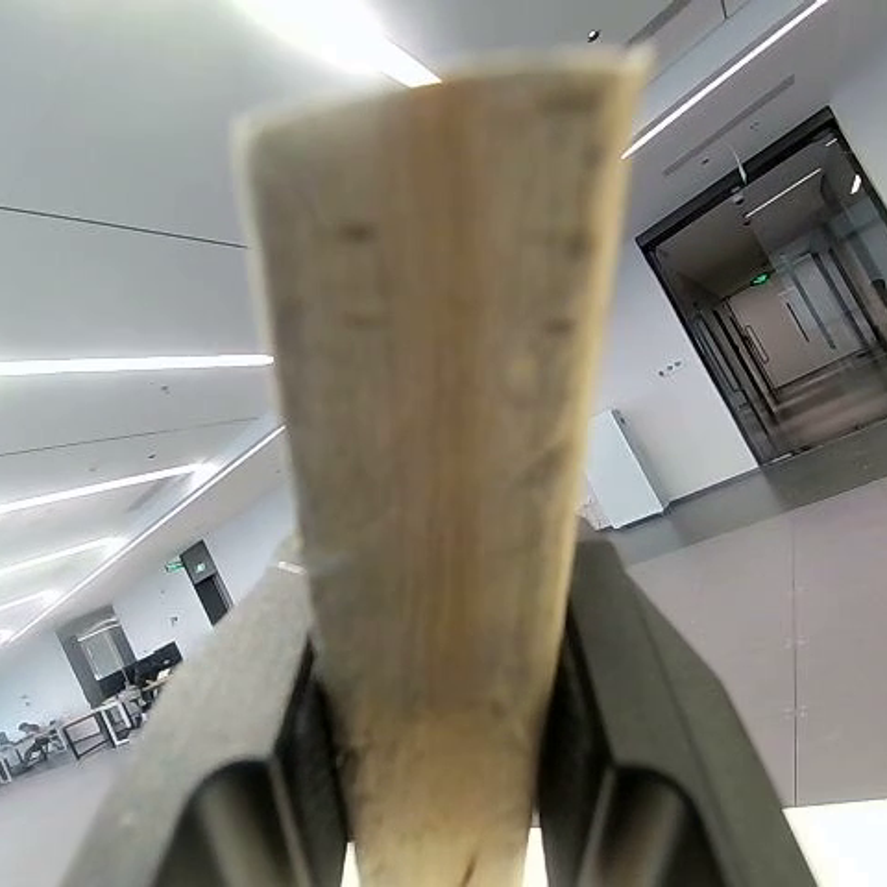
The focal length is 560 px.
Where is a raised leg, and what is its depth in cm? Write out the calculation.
Pixel: (435, 462)
Opposite edges: (345, 771), (451, 75)
Size in the image = √((451 - 345)² + (771 - 75)²) = 704 px
Real size ≈ 6.7 cm
Depth = focal length × real size / size in the image = 560 × 6.7 / 704 = 5.3 cm
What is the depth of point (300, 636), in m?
0.063
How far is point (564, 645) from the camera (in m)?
0.062
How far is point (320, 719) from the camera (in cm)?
6.0
